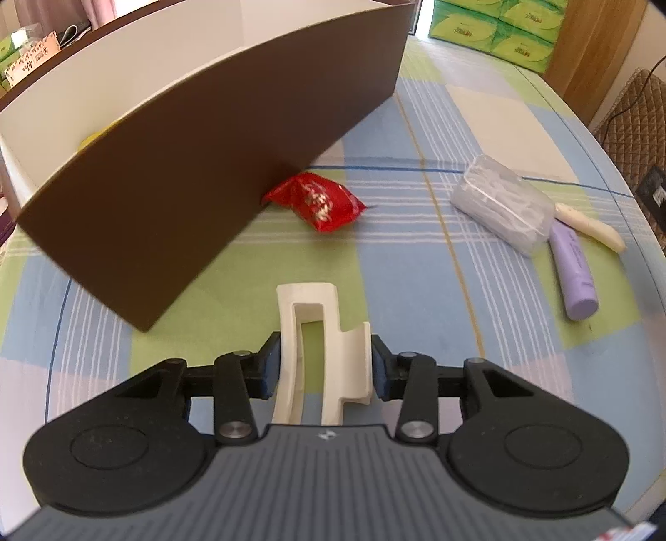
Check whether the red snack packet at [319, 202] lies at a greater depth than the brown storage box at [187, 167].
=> yes
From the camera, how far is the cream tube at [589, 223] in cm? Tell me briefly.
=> Maybe 22.1 cm.
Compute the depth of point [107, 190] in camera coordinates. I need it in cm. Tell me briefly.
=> 9.4 cm or so.
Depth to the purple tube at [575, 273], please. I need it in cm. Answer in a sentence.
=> Its depth is about 17.8 cm.
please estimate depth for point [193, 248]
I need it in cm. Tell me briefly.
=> Depth: 16.7 cm.
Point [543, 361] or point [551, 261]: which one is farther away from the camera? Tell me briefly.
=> Farther: point [551, 261]
